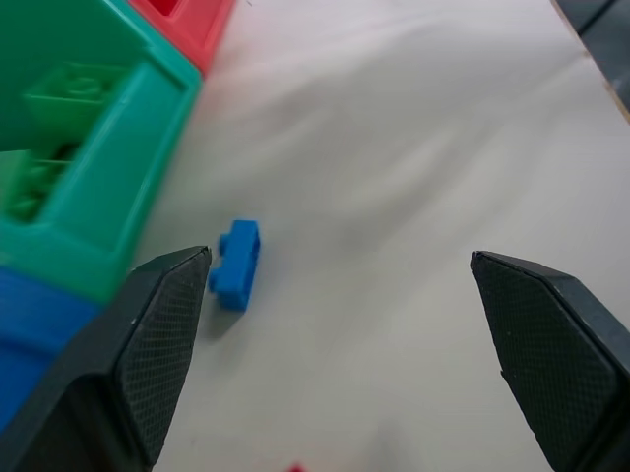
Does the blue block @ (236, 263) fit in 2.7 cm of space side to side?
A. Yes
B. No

A.

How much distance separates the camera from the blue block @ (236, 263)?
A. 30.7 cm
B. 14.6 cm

B.

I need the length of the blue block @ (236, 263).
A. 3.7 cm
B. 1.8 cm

A.

